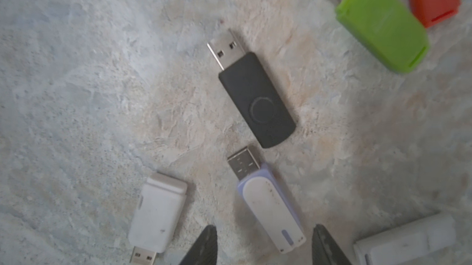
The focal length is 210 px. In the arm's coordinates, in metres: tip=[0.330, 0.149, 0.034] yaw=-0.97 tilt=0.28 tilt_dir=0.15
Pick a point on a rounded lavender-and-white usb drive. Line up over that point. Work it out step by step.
Rounded lavender-and-white usb drive: at (271, 204)
Spot straight below the gripper: (260, 210)
Error right in the image: about 0.004 m
Error up in the image: about 0.003 m
Image right, in the arm's axes = (cos(yaw), sin(yaw)) = (cos(-0.97), sin(-0.97)) = (0.565, -0.825)
Image up, in the arm's axes = (-sin(yaw), cos(yaw)) = (0.825, 0.565)
Move = error right * image right + error up * image up = 0.004 * (0.565, -0.825) + 0.003 * (0.825, 0.565) = (0.005, -0.002) m
New position = tip + move = (0.330, 0.149) + (0.005, -0.002) = (0.335, 0.147) m
Distance to move = sqrt(0.005^2 + (-0.002)^2) = 0.005 m
Lined up already (within 0.02 m)? 0.005 < 0.02, so yes
